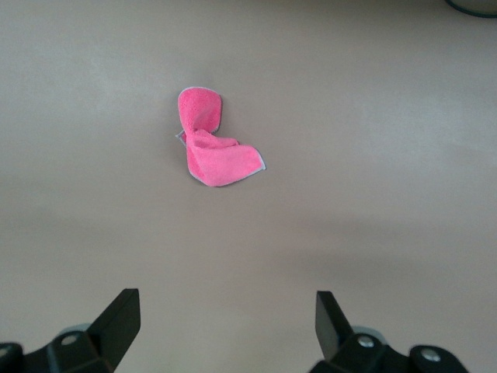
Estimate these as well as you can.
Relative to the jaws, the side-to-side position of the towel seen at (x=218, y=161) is 3.7cm left.
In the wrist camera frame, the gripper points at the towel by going up.
